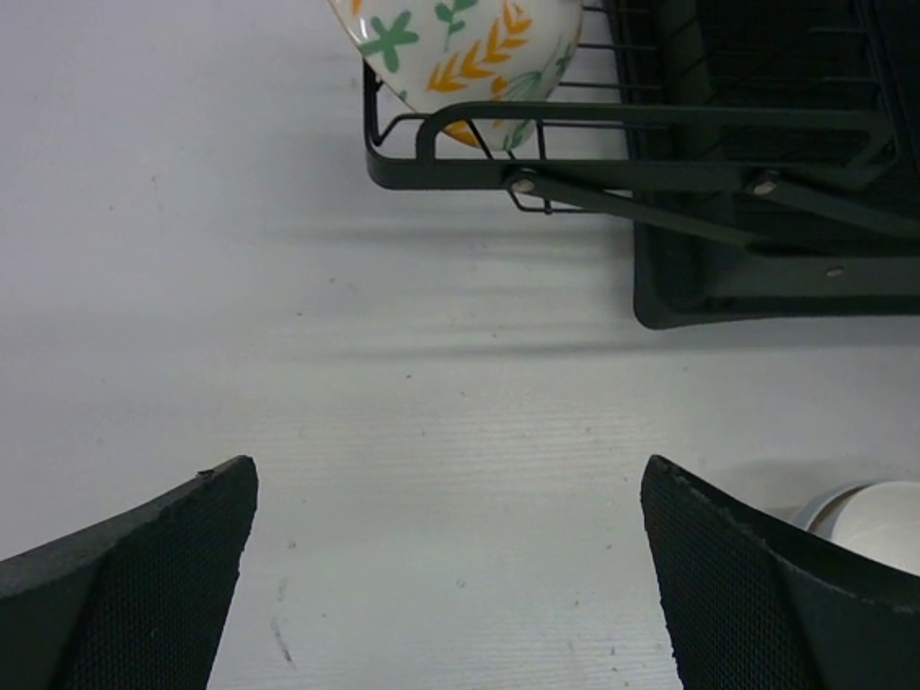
**By how much should the gripper move forward to bring its tips level with the yellow patterned bowl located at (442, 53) (mm)? Number only.**
146

